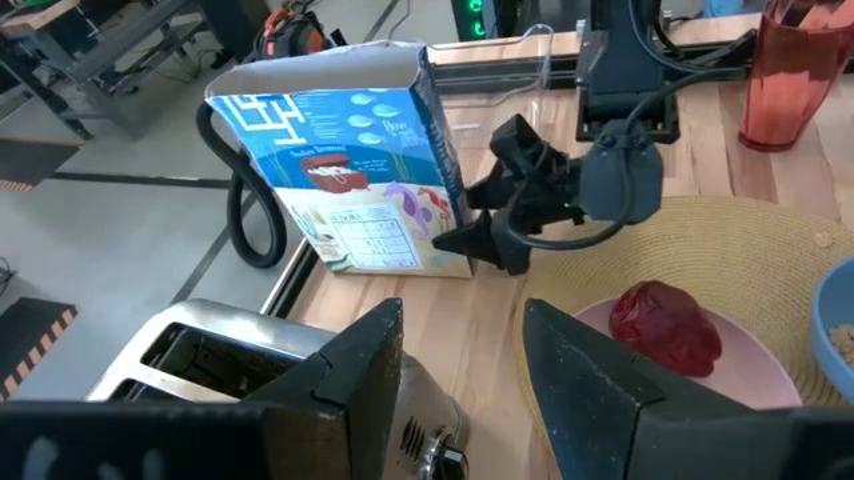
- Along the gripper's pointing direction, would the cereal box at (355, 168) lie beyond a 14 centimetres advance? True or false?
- True.
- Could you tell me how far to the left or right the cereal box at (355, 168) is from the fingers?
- Left by 3.2 inches.
